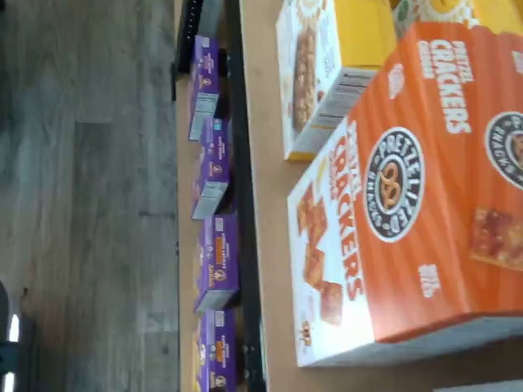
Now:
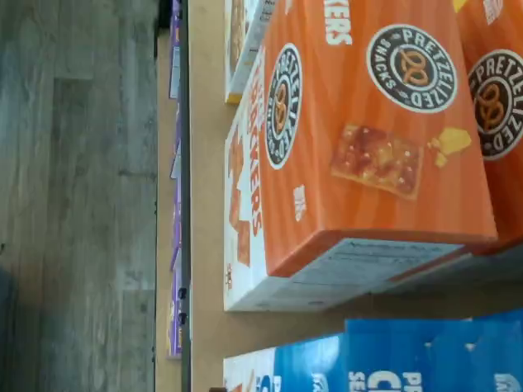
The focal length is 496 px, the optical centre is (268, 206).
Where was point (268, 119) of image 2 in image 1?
[369, 191]
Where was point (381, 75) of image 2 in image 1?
[500, 161]
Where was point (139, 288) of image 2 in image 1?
[161, 330]
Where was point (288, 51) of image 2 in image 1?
[399, 134]
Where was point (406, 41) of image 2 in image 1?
[516, 127]
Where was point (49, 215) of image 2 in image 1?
[71, 257]
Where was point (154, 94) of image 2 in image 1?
[173, 135]
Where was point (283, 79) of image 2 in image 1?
[393, 159]
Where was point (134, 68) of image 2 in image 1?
[152, 110]
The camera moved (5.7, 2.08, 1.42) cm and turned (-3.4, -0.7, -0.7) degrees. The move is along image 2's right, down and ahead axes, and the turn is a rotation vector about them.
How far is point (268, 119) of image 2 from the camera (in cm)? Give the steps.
Same point in image 1: (369, 191)
Lens distortion: small
Corrected for the turn = (369, 191) rotated by (3.4, 0.7, 0.7) degrees = (376, 163)
Shift in x = 376 − 268 = 108 px
Pixels from centre = 376 − 268 = 108 px
Depth = (focal length × move right − pixels from centre × move ahead) / shift = (496 × 5.7 − 108 × 1.42) / 108 = (2827.2 − 153.36) / 108 = 2673.84 / 108 = 24.8 cm
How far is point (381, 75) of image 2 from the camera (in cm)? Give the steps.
Same point in image 1: (500, 161)
Lens distortion: small
Corrected for the turn = (500, 161) rotated by (3.4, 0.7, 0.7) degrees = (510, 134)
Shift in x = 510 − 381 = 129 px
Pixels from centre = 510 − 268 = 242 px
Depth = (focal length × move right − pixels from centre × move ahead) / shift = (496 × 5.7 − 242 × 1.42) / 129 = (2827.2 − 343.64) / 129 = 2483.56 / 129 = 19.3 cm
